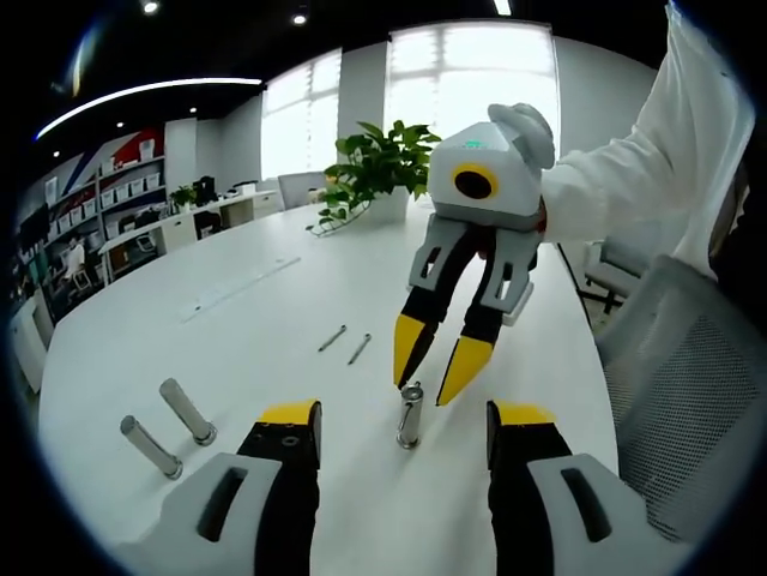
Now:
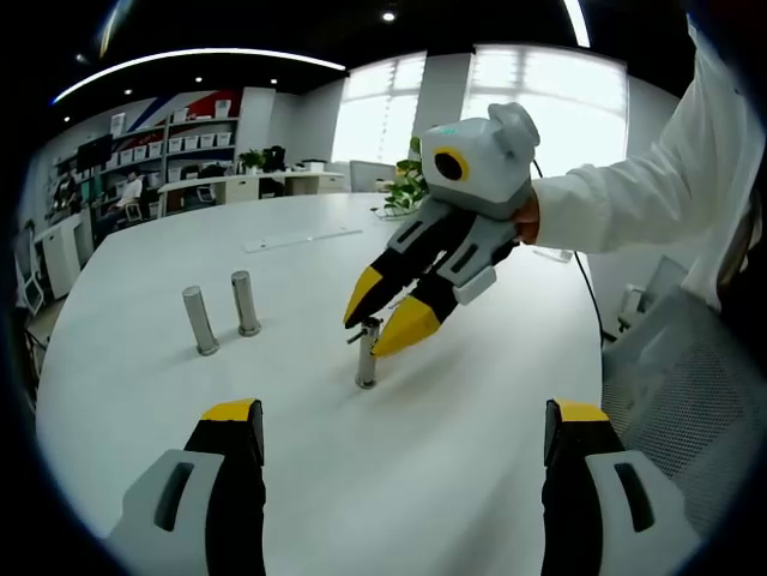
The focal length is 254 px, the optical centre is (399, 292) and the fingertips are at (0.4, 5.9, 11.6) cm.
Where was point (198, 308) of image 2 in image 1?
[140, 438]
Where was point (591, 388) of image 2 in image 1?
[597, 388]
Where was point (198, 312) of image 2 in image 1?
[143, 441]
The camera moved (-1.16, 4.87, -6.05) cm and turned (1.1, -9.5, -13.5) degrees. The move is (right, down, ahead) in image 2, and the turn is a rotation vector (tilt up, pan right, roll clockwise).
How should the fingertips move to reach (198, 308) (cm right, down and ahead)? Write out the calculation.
Same point in image 1: (140, 438)
Lens distortion: too large to triangulate
Depth by eye ~ 17.2 cm
Right of the camera ~ -17.8 cm
Down from the camera ~ 1.4 cm
Offset = (right, down, depth) - fingertips = (-17.8, 1.4, 17.2) - (0.4, 5.9, 11.6) = (-18.2, -4.5, 5.6) cm
If I closed now, would that point be between the fingertips? no
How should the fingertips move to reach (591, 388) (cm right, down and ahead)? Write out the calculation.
Same point in image 1: (597, 388)
Lens distortion: too large to triangulate
Depth by eye ~ 22.5 cm
Right of the camera ~ 23.1 cm
Down from the camera ~ 11.5 cm
Offset = (right, down, depth) - fingertips = (23.1, 11.5, 22.5) - (0.4, 5.9, 11.6) = (22.7, 5.6, 10.9) cm
If I closed now, would that point be between the fingertips? no
